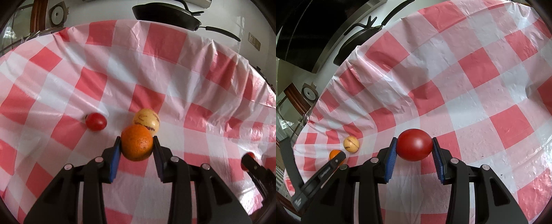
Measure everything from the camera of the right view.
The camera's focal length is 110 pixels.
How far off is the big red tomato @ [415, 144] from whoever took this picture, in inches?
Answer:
3.9 in
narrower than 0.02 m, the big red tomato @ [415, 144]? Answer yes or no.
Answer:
No
